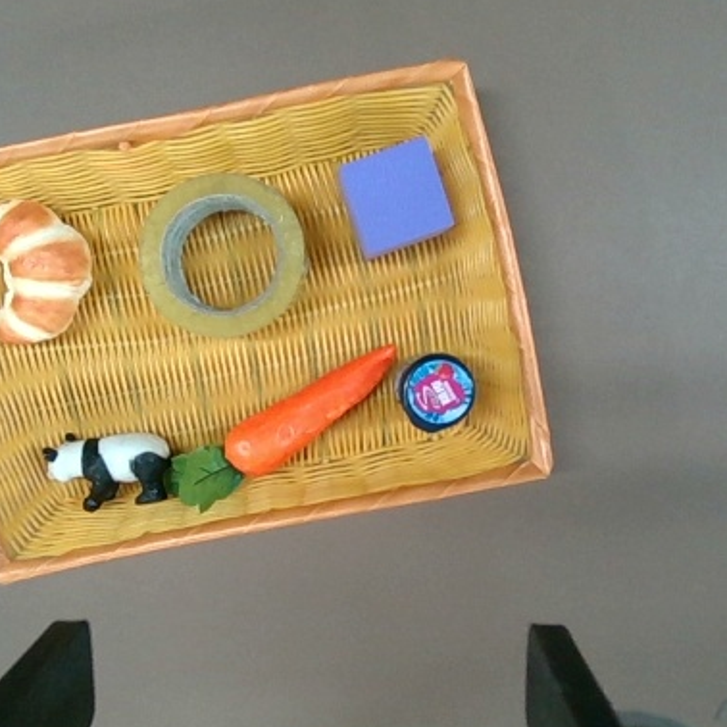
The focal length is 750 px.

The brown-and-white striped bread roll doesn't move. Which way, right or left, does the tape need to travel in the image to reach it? left
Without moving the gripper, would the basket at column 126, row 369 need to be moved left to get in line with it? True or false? false
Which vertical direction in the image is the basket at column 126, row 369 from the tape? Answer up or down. down
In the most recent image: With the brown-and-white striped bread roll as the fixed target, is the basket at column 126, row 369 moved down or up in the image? up
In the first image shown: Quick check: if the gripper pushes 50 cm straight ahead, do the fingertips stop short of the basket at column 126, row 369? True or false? false
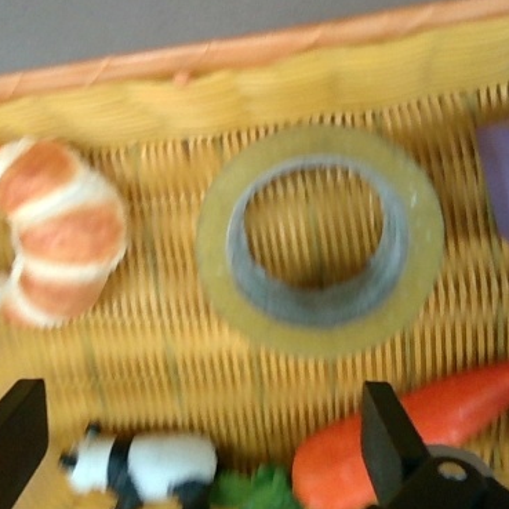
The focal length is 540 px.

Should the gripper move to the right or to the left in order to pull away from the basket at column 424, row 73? left
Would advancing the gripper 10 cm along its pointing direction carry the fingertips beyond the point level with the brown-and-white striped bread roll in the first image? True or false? false
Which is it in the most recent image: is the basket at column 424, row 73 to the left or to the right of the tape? right
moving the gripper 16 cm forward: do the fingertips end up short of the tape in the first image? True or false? true
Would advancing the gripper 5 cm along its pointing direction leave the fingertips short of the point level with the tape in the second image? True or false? true
